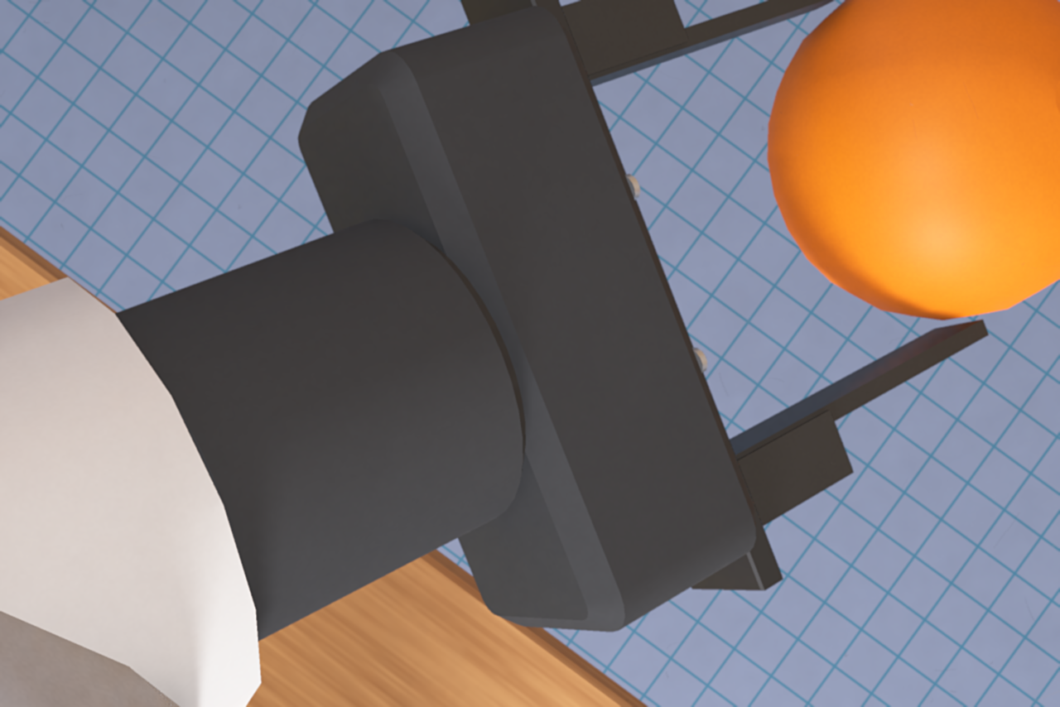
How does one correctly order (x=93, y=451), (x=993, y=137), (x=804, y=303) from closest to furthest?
1. (x=93, y=451)
2. (x=993, y=137)
3. (x=804, y=303)

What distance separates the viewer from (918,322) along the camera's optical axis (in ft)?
4.588

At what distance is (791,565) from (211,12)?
76.3 centimetres

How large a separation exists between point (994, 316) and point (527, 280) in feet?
4.045

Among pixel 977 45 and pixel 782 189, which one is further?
pixel 782 189

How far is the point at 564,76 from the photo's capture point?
0.842 feet

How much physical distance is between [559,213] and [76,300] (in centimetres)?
8.2

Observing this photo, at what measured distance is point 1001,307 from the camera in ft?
1.052

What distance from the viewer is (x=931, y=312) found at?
1.049 feet

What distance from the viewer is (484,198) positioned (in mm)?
245

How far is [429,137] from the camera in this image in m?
0.243

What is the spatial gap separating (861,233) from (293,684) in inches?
9.89

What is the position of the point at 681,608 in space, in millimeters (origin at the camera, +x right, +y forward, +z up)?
(143, 1388, -241)

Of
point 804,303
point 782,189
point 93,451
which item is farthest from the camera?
point 804,303

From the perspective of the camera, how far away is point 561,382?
0.248m

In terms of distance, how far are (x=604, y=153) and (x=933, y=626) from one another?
1.222 m

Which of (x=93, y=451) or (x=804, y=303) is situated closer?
(x=93, y=451)

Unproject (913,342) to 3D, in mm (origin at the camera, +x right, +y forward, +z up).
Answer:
(86, 329, 2)

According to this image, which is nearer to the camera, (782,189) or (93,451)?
(93,451)

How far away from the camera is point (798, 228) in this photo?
0.321 m

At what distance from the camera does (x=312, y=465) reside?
8.59 inches

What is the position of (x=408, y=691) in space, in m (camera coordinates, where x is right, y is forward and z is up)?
(-0.038, 0.465, -0.107)

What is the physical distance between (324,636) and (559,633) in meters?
0.943
